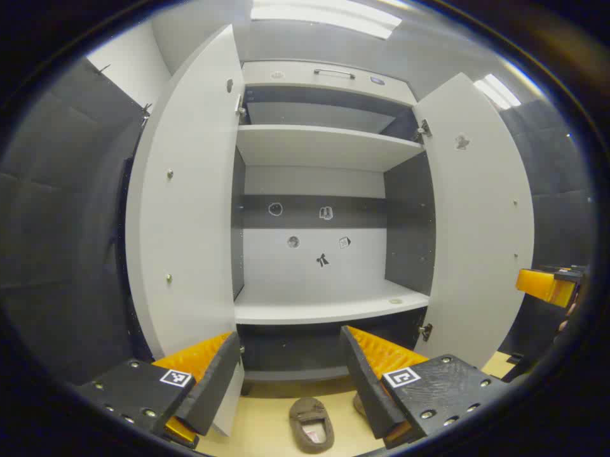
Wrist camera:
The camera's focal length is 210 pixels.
Input: Estimate the real-world distance between the point at (x=356, y=298) and the point at (x=260, y=285).
Output: 29.5 centimeters.
Input: What's the camera's distance to the point at (x=314, y=158)?
Output: 58.8 centimeters.
Input: Depth check: which is nearer the camera, the open shoe cabinet near (x=323, y=304) or the point at (x=278, y=163)?
Output: The open shoe cabinet near (x=323, y=304).
Input: Work out whether the point at (x=194, y=223) or the point at (x=379, y=260) is the more distant one.
Output: The point at (x=379, y=260).
